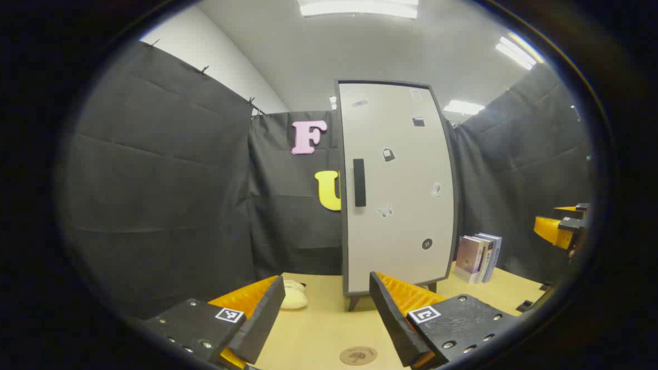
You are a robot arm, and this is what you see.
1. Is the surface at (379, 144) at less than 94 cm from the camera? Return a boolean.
true
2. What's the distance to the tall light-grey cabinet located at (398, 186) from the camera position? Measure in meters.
around 0.486 m
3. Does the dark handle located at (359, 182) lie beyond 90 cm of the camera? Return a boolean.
false
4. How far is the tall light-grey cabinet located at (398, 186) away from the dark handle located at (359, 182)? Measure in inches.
around 4.6 in
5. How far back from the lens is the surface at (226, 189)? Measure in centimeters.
around 102.0 cm
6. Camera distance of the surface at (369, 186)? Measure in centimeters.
around 49.8 cm
